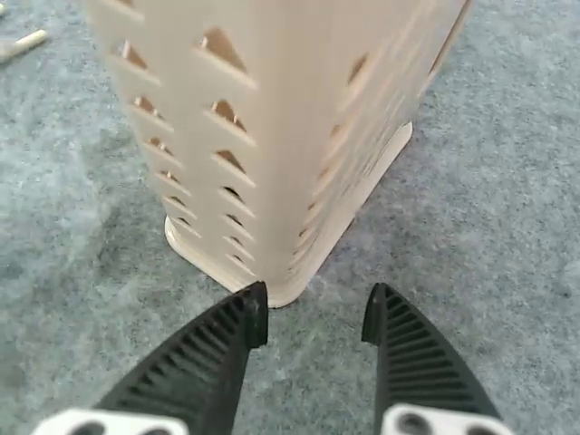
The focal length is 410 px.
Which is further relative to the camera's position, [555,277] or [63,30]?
[63,30]

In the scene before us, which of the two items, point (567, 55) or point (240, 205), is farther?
point (567, 55)

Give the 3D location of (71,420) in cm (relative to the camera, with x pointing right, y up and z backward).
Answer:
(-3.7, -3.6, -7.2)

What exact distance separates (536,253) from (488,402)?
0.125 metres

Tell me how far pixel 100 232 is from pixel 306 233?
3.80 inches

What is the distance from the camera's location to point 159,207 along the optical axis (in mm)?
179

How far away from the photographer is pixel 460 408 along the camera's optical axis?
79 millimetres

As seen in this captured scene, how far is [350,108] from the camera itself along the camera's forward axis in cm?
8.2

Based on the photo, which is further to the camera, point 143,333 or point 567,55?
point 567,55

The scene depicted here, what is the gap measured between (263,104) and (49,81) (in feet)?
0.607

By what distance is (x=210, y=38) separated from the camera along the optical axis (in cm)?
7.2

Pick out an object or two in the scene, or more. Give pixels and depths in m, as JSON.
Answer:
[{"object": "basket", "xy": [273, 137], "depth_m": 0.080}]

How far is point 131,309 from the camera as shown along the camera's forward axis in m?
0.158

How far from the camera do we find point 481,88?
228 mm

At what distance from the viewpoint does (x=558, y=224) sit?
189 millimetres

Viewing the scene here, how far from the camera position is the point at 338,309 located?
16.4 cm

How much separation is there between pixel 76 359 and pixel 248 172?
0.345 feet

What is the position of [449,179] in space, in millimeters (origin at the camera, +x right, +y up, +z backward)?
(79, 17, -197)
